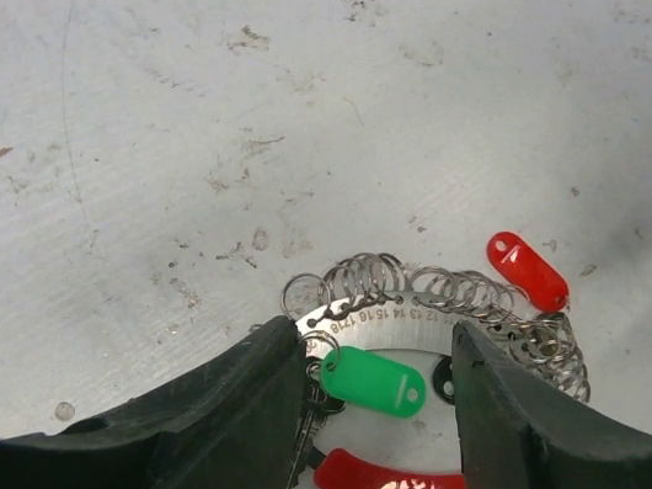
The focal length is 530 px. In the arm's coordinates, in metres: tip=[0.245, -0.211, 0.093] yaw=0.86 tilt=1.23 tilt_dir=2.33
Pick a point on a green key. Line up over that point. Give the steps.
Green key: pixel (363, 378)
Where the gripper would land: (327, 366)
Error right in the image: about 0.015 m
Error up in the image: about -0.004 m
Image right, in the arm's axes = (cos(yaw), sin(yaw)) = (cos(0.86), sin(0.86)) = (0.652, 0.758)
Image up, in the arm's axes = (-sin(yaw), cos(yaw)) = (-0.758, 0.652)
Move = error right * image right + error up * image up = 0.015 * (0.652, 0.758) + (-0.004) * (-0.758, 0.652) = (0.013, 0.009) m
New position = tip + move = (0.245, -0.211) + (0.013, 0.009) = (0.258, -0.202) m
Length of the move = sqrt(0.013^2 + 0.009^2) = 0.016 m
Lined up before the move (within 0.02 m)? 0.016 < 0.02, so yes
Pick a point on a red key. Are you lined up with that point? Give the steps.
Red key: pixel (519, 264)
Where the gripper would land: (327, 366)
Error right in the image: about 0.093 m
Error up in the image: about 0.055 m
Image right, in the arm's axes = (cos(yaw), sin(yaw)) = (cos(0.86), sin(0.86)) = (0.652, 0.758)
Image up, in the arm's axes = (-sin(yaw), cos(yaw)) = (-0.758, 0.652)
Move = error right * image right + error up * image up = 0.093 * (0.652, 0.758) + 0.055 * (-0.758, 0.652) = (0.019, 0.106) m
New position = tip + move = (0.245, -0.211) + (0.019, 0.106) = (0.264, -0.105) m
Length of the move = sqrt(0.019^2 + 0.106^2) = 0.108 m
Lined up (within 0.02 m)? 0.108 >= 0.02, so no
